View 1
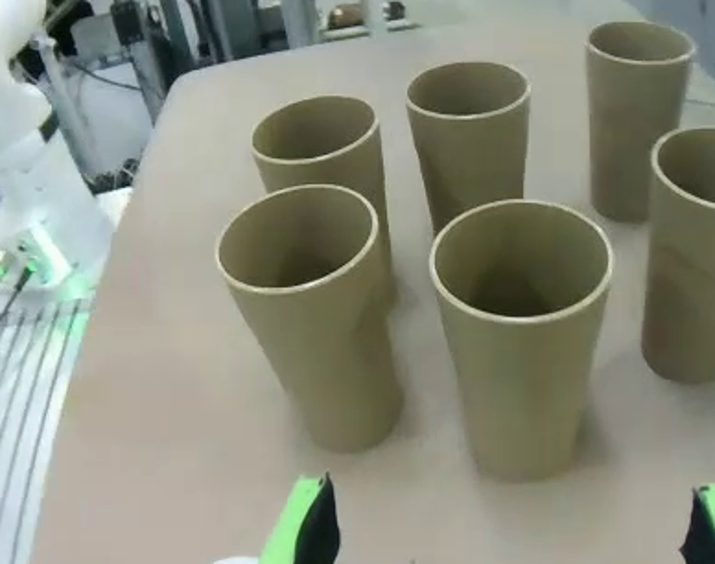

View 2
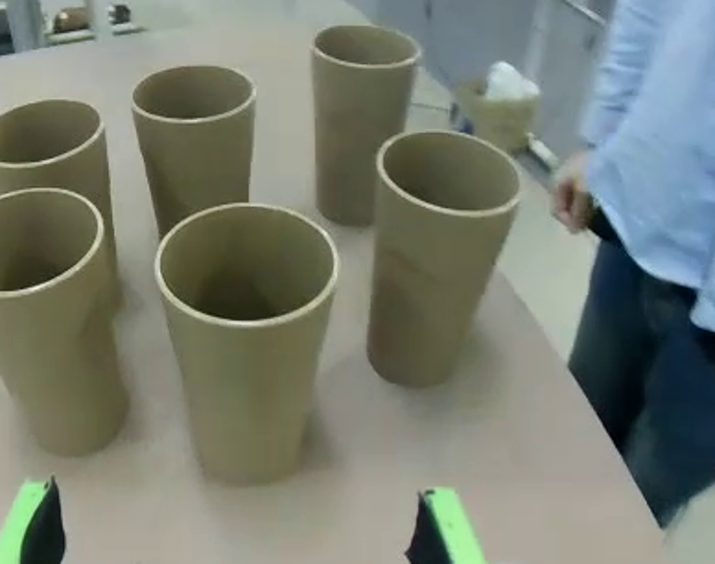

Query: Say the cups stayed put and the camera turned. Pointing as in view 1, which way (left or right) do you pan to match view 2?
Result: right
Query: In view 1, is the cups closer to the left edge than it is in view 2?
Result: no
